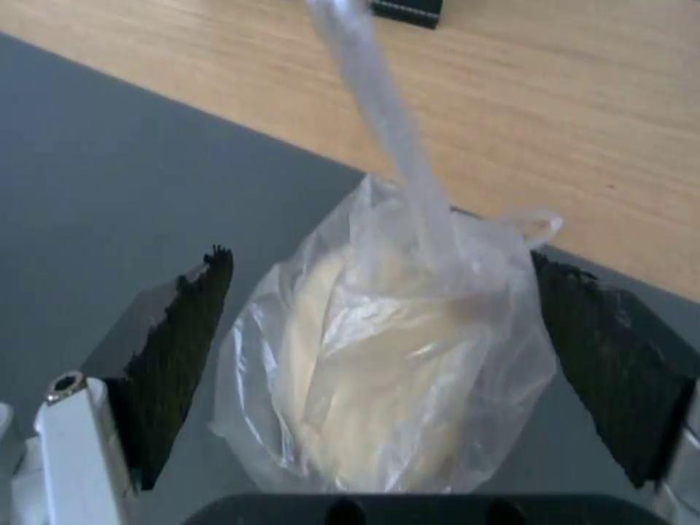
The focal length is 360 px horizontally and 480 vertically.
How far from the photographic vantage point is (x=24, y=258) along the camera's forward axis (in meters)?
0.18

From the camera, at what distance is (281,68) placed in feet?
0.84

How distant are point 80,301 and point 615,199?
0.992 ft

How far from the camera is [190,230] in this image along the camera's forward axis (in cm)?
19.1

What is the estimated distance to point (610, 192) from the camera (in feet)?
0.73

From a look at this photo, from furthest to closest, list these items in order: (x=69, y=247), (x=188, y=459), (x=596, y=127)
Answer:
(x=596, y=127), (x=69, y=247), (x=188, y=459)

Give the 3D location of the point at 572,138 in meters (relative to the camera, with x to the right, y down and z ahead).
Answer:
(0.150, -0.066, 0.242)

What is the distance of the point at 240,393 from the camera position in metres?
0.15

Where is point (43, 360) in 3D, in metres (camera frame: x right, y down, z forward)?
(-0.138, 0.031, 0.159)

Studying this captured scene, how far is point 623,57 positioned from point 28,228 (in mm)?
416

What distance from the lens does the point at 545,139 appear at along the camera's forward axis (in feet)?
0.79

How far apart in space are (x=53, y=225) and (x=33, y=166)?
0.129 feet

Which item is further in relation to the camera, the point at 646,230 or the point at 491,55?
the point at 491,55

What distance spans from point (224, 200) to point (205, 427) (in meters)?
0.09

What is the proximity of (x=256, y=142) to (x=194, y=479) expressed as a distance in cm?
14.5

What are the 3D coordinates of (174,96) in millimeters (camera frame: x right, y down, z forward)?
(-118, -85, 237)

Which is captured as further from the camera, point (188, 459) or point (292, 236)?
point (292, 236)

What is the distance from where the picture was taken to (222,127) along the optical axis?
0.23 metres

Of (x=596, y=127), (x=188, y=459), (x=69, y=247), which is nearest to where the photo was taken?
(x=188, y=459)

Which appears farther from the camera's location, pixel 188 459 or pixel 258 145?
pixel 258 145

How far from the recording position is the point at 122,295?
0.17 metres

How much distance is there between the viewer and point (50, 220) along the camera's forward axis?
7.44 inches

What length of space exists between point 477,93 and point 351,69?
9.1 centimetres
